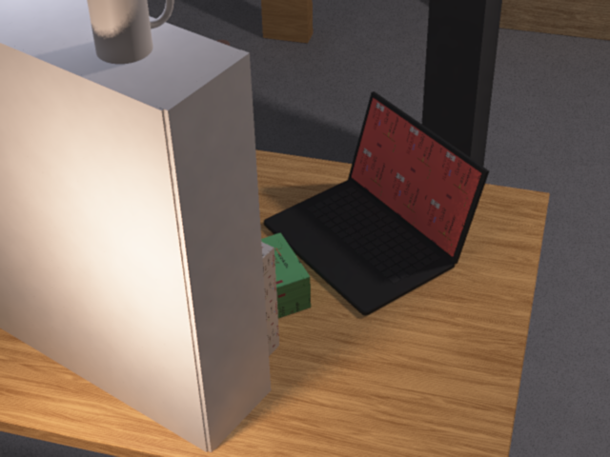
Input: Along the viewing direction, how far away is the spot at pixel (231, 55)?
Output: 4.2 feet
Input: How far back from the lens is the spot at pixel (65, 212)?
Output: 4.8 feet
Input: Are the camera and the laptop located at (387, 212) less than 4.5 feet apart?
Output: no
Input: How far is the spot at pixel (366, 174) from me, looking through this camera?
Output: 6.8 feet
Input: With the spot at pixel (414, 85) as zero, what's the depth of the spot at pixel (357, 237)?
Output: -5.9 feet
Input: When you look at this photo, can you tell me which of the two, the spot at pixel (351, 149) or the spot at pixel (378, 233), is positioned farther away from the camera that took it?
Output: the spot at pixel (351, 149)
